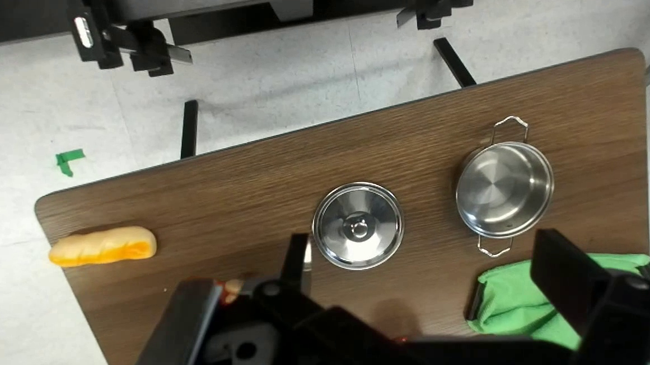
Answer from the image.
Looking at the picture, what's the actual width of the toy bread? (in cm) Roughly 3.4 cm.
How far from the camera would you say the cloth is? (in cm) Roughly 47.9 cm from the viewpoint.
The toy bread — depth? (in cm) About 41.4 cm from the camera.
What's the depth of the steel pot in this frame? (in cm) 44.6 cm, roughly.
